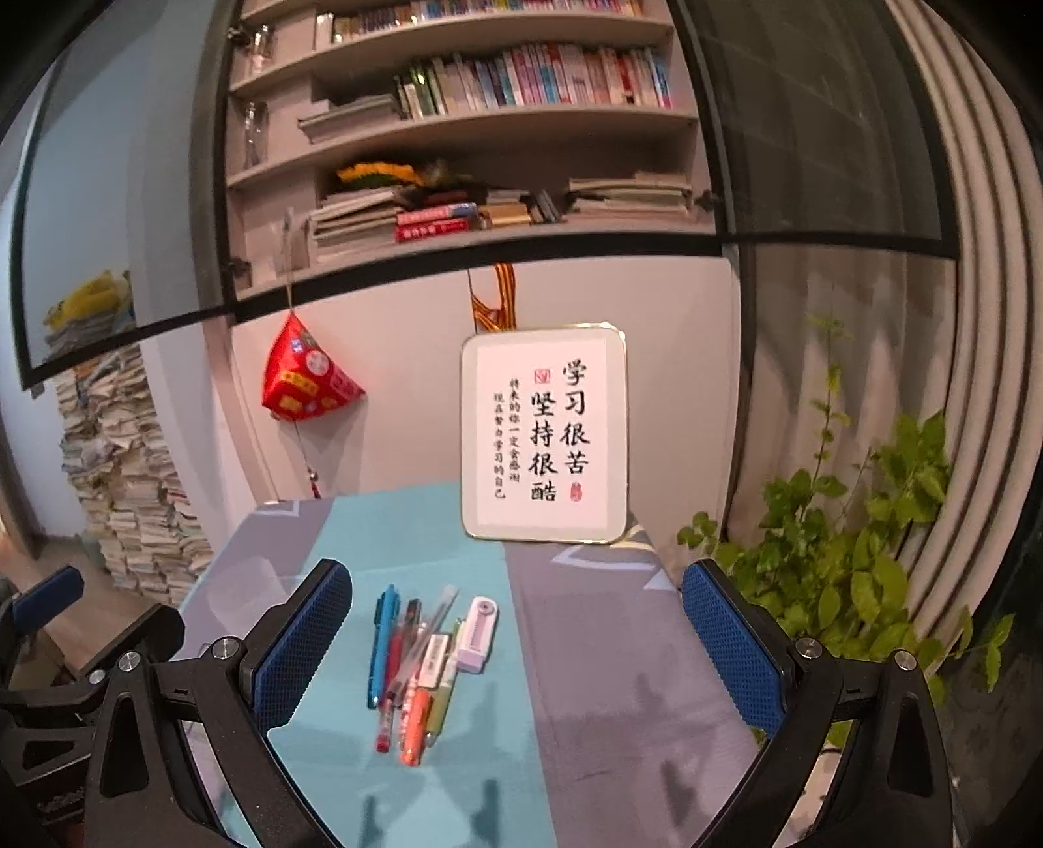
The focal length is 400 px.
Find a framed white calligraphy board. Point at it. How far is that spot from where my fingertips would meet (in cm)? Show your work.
Where the fingertips would meet: at (521, 556), depth ≈ 12.9 cm
Framed white calligraphy board: at (541, 396), depth ≈ 44.4 cm
Ahead = object depth − fingertip depth = 44.4 − 12.9 = 31.5 cm
Right of the fingertips ≈ 2.5 cm
Down from the fingertips ≈ -9.2 cm
Total distance = √(ahead² + right² + down²) = √(31.5² + 2.5² + (-9.2)²) = 32.9 cm
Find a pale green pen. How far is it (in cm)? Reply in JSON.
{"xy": [443, 693], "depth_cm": 26.9}
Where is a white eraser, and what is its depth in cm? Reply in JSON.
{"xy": [476, 634], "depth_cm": 31.5}
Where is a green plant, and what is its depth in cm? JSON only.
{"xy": [831, 581], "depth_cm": 42.8}
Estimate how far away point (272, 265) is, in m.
0.690
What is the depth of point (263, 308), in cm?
66.7
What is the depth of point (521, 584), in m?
0.389
